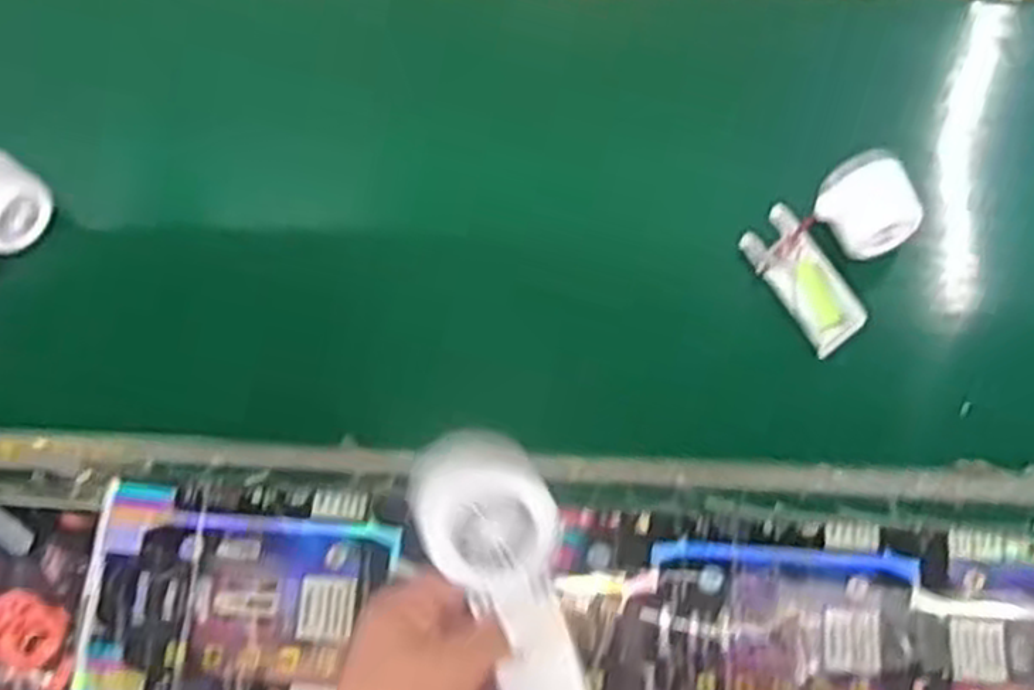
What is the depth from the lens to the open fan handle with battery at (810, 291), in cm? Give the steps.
Edges: (768, 213), (857, 333)
Real size across the line of sight ≈ 10.5 cm
Apparent size = √((857 − 768)² + (333 − 213)²) = 149 px
Focal length ≈ 1080 px
Distance = focal length × real size / apparent size = 1080 × 10.5 / 149 = 76.1 cm
